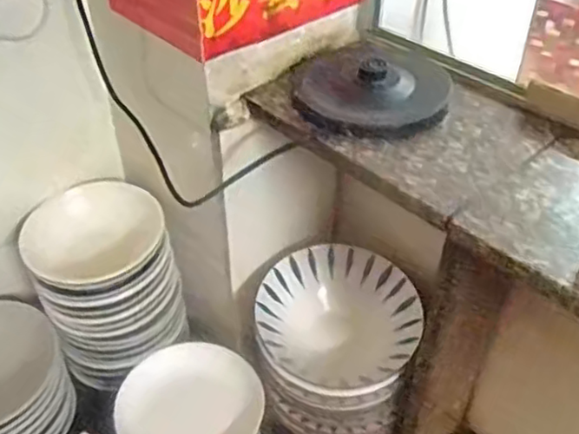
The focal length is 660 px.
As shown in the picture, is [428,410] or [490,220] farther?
[428,410]

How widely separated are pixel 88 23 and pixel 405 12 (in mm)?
374

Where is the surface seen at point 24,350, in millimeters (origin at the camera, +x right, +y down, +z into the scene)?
(-347, 175, 848)

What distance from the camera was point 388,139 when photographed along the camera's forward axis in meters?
0.602

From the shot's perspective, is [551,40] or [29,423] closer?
[29,423]

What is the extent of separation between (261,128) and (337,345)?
0.299m

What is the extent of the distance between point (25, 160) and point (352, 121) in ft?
1.907

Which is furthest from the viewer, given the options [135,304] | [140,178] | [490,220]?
[140,178]

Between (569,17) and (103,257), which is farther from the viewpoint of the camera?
(569,17)

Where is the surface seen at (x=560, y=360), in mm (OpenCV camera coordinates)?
(361, 192, 903)

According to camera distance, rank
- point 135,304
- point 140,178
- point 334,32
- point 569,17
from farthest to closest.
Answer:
1. point 569,17
2. point 140,178
3. point 135,304
4. point 334,32

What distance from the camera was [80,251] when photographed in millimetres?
811

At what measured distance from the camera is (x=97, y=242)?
0.822 meters

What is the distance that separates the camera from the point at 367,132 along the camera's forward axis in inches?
24.09

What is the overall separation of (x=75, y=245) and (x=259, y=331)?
0.256 m

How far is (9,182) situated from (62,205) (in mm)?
220

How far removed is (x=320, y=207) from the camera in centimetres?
82.7

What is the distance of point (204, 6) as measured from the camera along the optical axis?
1.929 feet

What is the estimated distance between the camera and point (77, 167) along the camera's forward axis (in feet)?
3.091

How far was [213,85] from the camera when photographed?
0.643 meters

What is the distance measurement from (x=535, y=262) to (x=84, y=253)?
21.37 inches

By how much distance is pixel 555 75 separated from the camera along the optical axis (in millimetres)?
1406

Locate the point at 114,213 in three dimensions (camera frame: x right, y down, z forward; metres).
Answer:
(-0.222, -0.004, 0.825)
